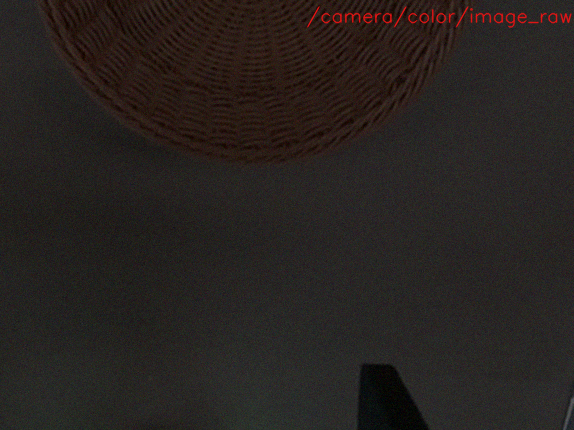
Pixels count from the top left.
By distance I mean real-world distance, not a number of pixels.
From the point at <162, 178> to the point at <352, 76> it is 17.5 centimeters.
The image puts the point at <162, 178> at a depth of 55.9 centimeters.
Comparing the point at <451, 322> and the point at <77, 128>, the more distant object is the point at <451, 322>.
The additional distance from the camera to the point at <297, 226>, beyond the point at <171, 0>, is 11.0 centimeters.
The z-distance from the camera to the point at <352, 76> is 50.3 centimeters.
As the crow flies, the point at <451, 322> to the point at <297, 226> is 17.3 centimeters.
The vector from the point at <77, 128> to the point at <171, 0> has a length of 13.2 centimeters.
